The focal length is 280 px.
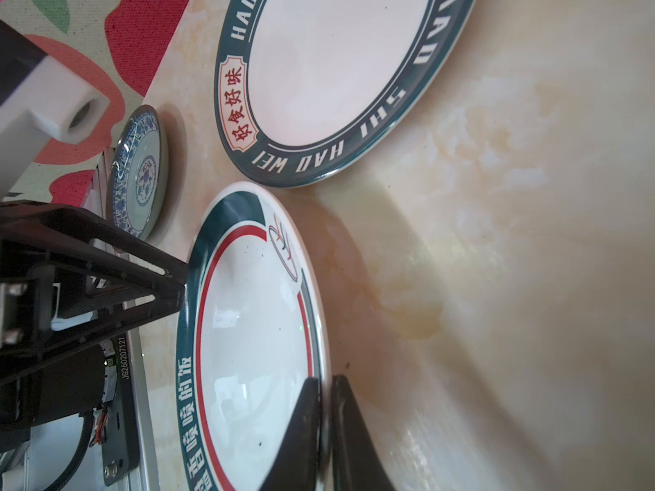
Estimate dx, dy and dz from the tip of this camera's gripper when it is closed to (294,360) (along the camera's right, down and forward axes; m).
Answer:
(-0.014, 0.007, 0.044)

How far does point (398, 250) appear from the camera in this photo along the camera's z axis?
12.6cm

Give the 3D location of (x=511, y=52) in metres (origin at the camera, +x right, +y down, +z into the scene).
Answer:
(0.070, -0.069, 0.103)

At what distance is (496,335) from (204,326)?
18.3cm

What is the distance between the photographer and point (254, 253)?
0.549ft

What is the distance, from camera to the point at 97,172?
453 mm

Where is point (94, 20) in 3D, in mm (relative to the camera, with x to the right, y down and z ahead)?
(-276, -249, 312)

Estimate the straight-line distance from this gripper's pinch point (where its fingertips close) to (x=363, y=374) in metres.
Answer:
0.043

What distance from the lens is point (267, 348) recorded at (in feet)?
0.518

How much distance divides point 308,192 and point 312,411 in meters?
0.111

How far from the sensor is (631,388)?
8.2cm

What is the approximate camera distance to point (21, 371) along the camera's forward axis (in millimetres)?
123

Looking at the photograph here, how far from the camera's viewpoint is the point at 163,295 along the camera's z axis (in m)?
0.156

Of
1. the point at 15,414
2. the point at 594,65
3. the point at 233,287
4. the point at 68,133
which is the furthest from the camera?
the point at 15,414

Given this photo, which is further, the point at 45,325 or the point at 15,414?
the point at 15,414

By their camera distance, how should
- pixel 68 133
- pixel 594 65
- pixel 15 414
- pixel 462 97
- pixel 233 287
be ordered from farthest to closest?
pixel 15 414, pixel 233 287, pixel 68 133, pixel 462 97, pixel 594 65

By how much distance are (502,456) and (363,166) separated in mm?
122

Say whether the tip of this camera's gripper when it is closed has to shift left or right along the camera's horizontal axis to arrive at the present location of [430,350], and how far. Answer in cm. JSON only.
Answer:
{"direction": "right", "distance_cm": 4.5}

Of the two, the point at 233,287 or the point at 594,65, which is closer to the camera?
the point at 594,65

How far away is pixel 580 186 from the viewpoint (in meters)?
0.090

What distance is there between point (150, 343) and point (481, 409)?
0.288 metres

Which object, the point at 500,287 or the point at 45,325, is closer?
the point at 500,287

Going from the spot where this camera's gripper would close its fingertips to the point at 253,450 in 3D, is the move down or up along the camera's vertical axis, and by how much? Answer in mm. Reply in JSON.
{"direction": "down", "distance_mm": 59}

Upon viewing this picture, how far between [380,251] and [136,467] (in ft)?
1.030

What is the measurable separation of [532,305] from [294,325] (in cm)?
10.0

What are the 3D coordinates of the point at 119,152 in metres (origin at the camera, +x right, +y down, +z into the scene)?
(-0.258, -0.108, 0.333)

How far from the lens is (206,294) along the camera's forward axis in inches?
7.98
